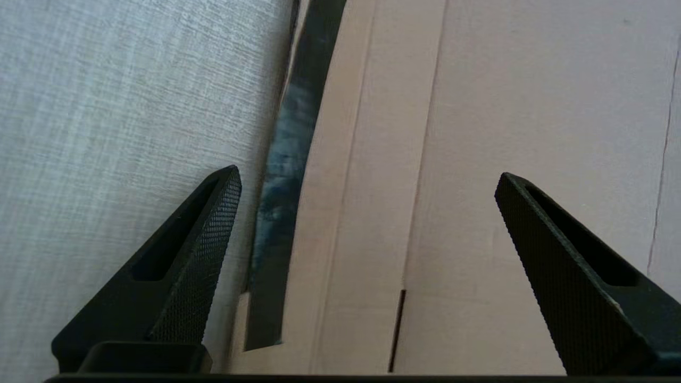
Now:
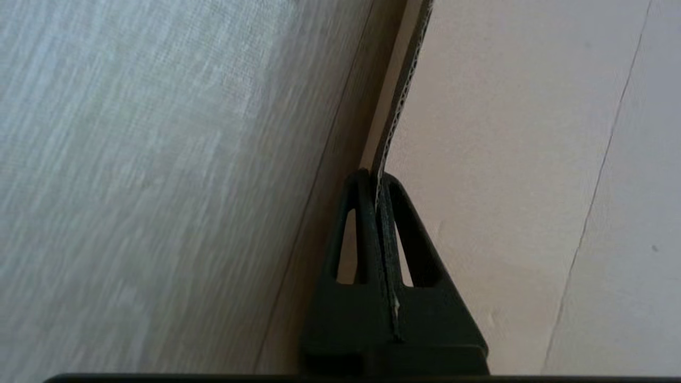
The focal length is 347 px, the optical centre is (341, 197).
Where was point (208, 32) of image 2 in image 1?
[237, 54]
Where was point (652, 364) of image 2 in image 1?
out of view
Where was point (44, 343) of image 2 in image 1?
out of view
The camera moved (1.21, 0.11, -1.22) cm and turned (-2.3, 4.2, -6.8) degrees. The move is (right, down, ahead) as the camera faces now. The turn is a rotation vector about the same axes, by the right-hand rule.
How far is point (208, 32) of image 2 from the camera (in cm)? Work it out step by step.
Same point in image 1: (237, 54)
Lens distortion: small
With the camera's turn undone = (237, 54) rotated by (2.3, -4.2, 6.8) degrees = (226, 20)
Disparity in x = 226 - 208 = 18 px
Pixels from centre = 226 - 341 = -115 px
Depth = (focal length × move right - pixels from centre × move ahead) / disparity = (347 × 1.21 - (-115) × (-1.22)) / 18 = (419.87 - 140.3) / 18 = 279.57 / 18 = 15.5 cm
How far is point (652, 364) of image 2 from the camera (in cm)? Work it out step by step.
Same point in image 1: out of view, so can't triangulate
Estimated depth ≈ 23.5 cm
